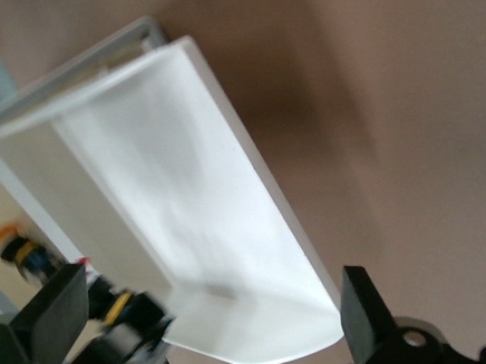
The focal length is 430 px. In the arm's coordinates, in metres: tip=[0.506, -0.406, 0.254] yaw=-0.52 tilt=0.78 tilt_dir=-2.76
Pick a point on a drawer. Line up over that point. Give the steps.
Drawer: pixel (260, 323)
Going straight down, the gripper lands at: (398, 27)
Error right in the picture ≈ -0.032 m
Error up in the picture ≈ -0.221 m
Picture right, in the arm's axes = (cos(yaw), sin(yaw)) = (cos(-0.52), sin(-0.52)) = (0.868, -0.497)
Picture up, in the arm's axes = (-sin(yaw), cos(yaw)) = (0.497, 0.868)
Move = error right × picture right + error up × picture up = -0.032 × (0.868, -0.497) + (-0.221) × (0.497, 0.868) = (-0.138, -0.176) m
Target = tip + move = (0.506, -0.406) + (-0.138, -0.176) = (0.368, -0.582) m
Length of the move = √((-0.138)² + (-0.176)²) = 0.224 m
Lined up before the move (within 0.02 m)? 0.224 ≥ 0.02, so no
